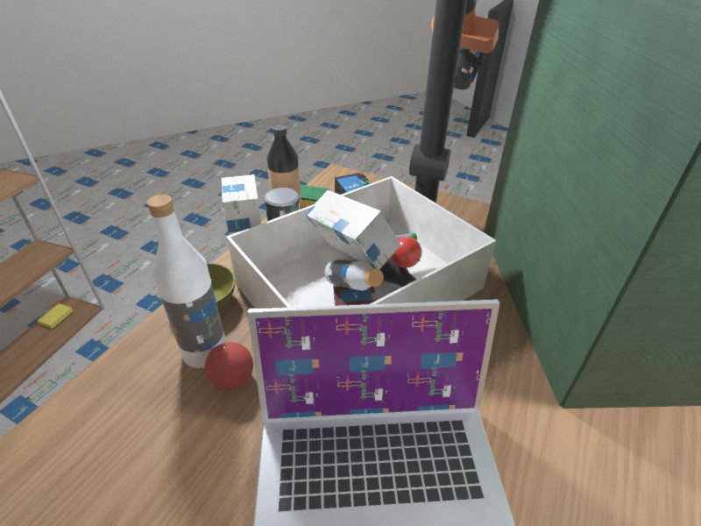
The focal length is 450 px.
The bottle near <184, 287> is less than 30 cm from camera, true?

No

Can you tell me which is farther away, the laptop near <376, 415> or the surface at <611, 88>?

The laptop near <376, 415>

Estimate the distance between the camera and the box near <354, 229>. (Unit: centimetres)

74.6 cm

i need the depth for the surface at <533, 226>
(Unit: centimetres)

78.2 cm

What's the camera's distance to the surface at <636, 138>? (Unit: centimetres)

50.9 cm

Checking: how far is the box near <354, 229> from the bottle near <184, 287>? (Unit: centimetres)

28.1 cm

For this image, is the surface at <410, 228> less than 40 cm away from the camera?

No

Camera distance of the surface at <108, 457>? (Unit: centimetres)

62.8 cm

